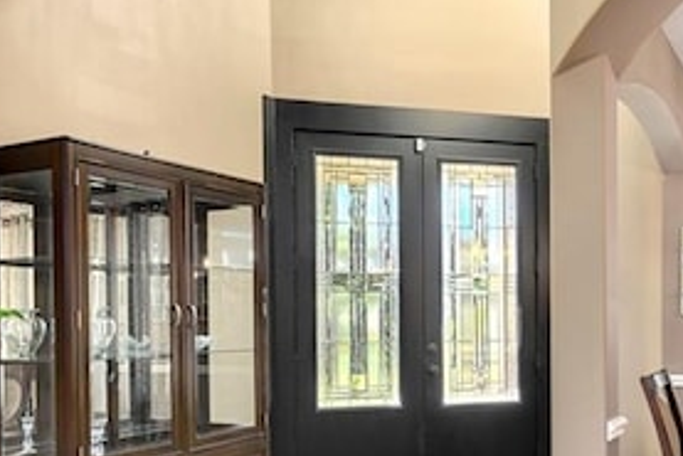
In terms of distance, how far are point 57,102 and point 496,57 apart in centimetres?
299

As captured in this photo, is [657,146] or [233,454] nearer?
[233,454]

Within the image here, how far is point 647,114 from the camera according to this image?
4726 millimetres

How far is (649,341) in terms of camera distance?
217 inches

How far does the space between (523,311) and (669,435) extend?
82.0 inches

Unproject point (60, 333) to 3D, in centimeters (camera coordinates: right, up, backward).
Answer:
(-109, -42, -335)

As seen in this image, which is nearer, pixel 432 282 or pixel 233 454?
pixel 233 454

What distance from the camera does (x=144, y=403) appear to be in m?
3.76

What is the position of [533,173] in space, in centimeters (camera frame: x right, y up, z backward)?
(132, 36, -577)

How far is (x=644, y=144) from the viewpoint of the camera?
560 cm

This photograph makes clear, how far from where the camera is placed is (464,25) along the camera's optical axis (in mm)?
5743

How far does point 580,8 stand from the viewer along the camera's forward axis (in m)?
2.85

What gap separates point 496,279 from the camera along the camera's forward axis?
5.66 m

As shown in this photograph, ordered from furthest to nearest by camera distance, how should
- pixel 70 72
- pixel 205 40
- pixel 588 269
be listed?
pixel 205 40
pixel 70 72
pixel 588 269

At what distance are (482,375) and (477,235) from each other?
95 centimetres

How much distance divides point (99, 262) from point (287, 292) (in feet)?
6.06

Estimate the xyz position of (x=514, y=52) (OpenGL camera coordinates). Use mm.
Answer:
(1173, 1165, -5790)

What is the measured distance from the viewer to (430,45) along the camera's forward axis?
18.6ft

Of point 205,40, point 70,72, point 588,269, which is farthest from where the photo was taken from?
point 205,40

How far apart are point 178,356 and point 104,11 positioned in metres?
1.71

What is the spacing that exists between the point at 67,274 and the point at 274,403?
85.3 inches

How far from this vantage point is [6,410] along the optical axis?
3.45 metres

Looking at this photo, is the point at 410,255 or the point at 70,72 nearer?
the point at 70,72
